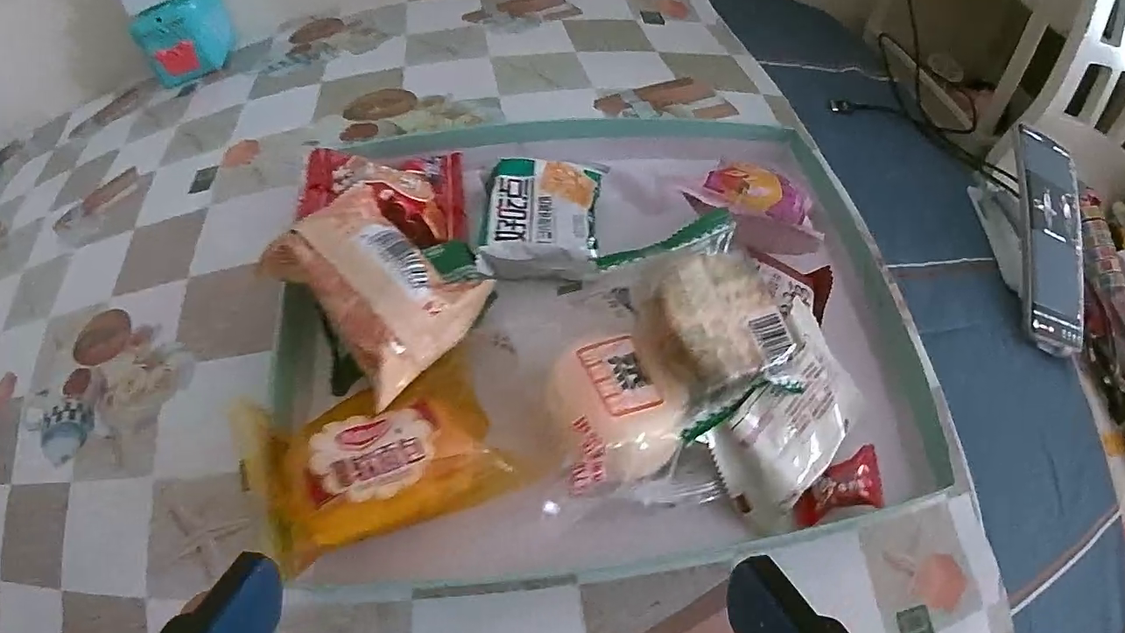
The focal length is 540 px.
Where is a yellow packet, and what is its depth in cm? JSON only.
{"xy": [377, 466], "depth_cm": 17.5}
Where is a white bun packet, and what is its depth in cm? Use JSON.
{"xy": [605, 404], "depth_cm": 18.4}
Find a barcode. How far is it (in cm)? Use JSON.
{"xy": [396, 258], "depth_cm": 19.3}
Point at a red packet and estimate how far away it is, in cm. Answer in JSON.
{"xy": [395, 181], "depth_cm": 24.8}
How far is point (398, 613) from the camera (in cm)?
20.5
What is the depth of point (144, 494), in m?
0.231
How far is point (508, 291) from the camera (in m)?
0.263
